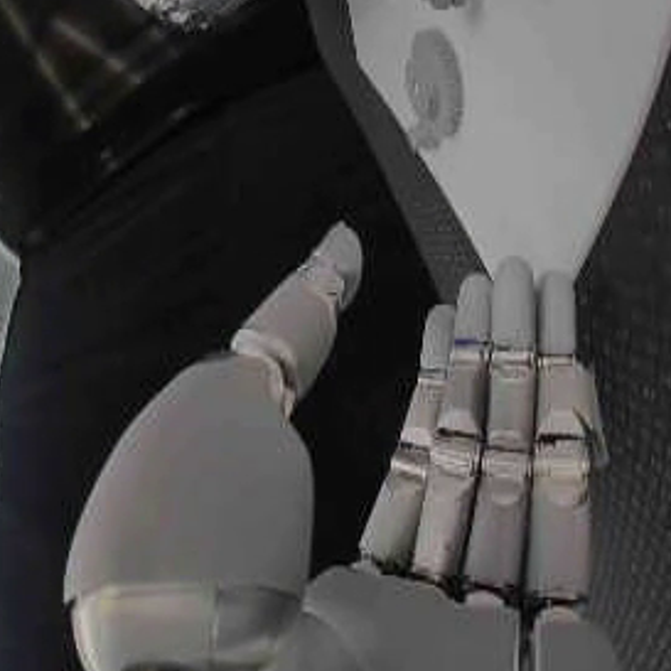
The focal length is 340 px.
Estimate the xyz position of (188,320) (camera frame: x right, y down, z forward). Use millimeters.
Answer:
(-517, -49, 1095)

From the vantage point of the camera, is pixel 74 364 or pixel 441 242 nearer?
pixel 441 242

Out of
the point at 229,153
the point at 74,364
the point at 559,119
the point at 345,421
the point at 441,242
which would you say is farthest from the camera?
the point at 229,153

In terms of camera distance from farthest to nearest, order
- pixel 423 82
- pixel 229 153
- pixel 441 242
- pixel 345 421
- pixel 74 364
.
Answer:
pixel 229 153 > pixel 74 364 > pixel 345 421 > pixel 441 242 > pixel 423 82

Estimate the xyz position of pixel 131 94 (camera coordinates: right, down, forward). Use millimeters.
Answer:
(-927, -909, 1216)

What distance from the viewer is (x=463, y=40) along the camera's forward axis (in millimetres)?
166

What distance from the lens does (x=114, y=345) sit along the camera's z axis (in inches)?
42.54

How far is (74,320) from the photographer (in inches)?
44.93

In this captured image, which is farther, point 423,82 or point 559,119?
point 423,82

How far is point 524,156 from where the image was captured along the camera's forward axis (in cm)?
15.4

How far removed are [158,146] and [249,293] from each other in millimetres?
983

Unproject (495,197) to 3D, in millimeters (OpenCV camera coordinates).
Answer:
(106, -76, 201)

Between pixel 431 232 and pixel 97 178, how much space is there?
5.904 ft

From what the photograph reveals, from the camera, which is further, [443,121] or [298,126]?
[298,126]

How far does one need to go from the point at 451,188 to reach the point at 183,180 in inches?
56.57

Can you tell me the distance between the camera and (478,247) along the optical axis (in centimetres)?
24.8

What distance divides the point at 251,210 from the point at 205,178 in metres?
0.313

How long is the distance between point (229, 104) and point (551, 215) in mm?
1749

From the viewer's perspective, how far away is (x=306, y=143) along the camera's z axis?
1.375 meters

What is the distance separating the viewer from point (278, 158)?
4.443ft

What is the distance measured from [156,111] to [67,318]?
869 mm

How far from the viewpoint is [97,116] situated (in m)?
1.187

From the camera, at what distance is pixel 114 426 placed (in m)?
0.957
